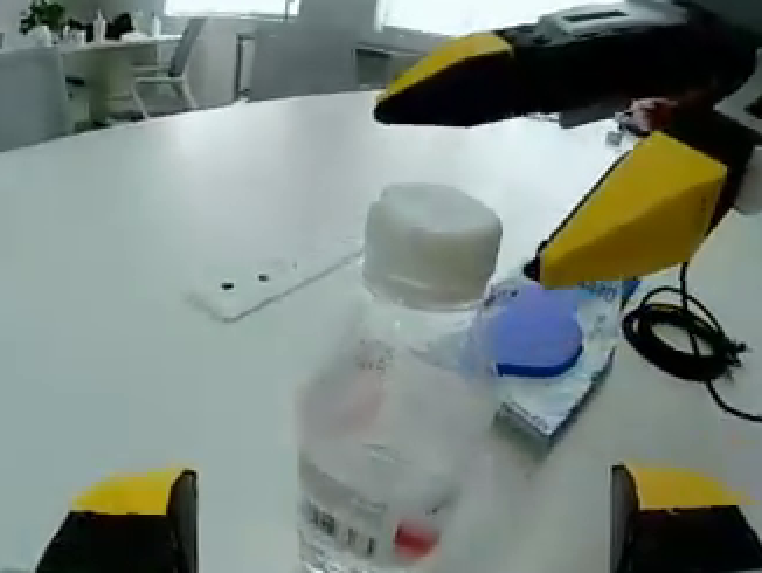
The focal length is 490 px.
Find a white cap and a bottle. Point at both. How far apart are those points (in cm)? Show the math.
White cap: pixel (428, 237), depth: about 10.5 cm
Bottle: pixel (398, 408), depth: about 11.9 cm
Gap across the image: about 4.2 cm
Depth gap = 11.9 - 10.5 = 1.4 cm
Distance = sqrt(gap across the image^2 + depth gap^2) = sqrt(4.2^2 + 1.4^2) = 4.4 cm
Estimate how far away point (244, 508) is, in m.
0.212
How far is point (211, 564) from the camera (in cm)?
17.9
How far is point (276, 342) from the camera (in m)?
0.335
